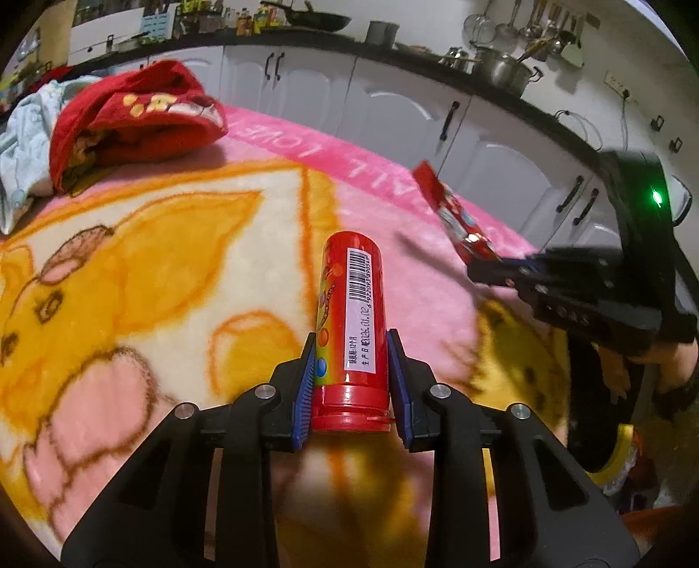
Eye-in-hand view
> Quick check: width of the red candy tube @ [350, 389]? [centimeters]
2.7cm
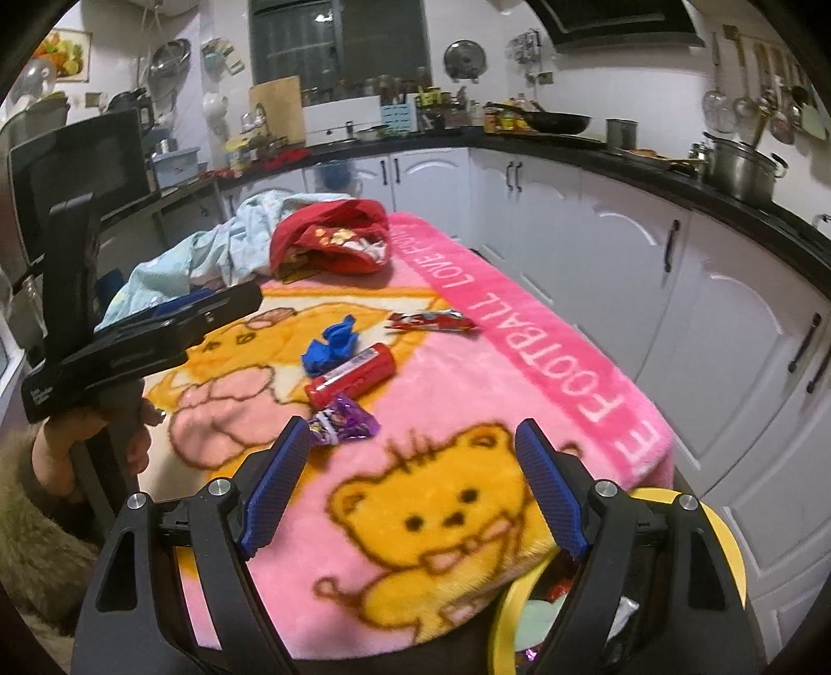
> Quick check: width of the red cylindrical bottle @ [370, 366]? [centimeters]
3.3cm
